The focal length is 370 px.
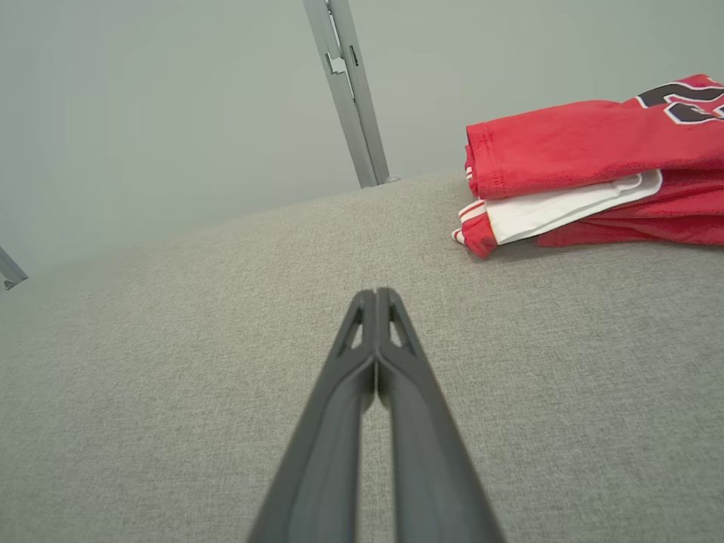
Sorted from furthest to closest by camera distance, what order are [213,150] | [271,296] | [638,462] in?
[213,150], [271,296], [638,462]

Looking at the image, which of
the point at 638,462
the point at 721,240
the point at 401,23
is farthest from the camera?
the point at 401,23

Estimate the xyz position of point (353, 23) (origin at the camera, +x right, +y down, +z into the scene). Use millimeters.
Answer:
(-13, -425, 629)

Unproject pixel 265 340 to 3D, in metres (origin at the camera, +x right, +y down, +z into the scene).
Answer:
(-0.069, 0.050, 0.272)

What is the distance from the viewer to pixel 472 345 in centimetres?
22.3

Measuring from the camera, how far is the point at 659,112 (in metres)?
0.26

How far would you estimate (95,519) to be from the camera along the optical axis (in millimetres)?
209

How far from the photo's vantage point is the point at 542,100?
686mm

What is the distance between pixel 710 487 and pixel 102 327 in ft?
1.46

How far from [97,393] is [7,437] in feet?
0.27

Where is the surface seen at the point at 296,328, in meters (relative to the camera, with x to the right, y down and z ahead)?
(-0.047, 0.041, 0.273)

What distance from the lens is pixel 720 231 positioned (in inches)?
8.61

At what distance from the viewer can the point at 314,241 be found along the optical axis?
0.37 m

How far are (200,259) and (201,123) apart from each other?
44.2 centimetres

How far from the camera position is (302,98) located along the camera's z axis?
27.31 inches

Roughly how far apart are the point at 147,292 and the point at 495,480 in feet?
1.20

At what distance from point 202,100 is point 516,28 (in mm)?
579

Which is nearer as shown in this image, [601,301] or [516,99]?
[601,301]

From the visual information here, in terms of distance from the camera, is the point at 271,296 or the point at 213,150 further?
the point at 213,150

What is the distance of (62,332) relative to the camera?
373mm

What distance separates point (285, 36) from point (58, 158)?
0.56 meters

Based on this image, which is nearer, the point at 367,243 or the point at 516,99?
the point at 367,243

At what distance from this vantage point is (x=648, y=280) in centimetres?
22.3
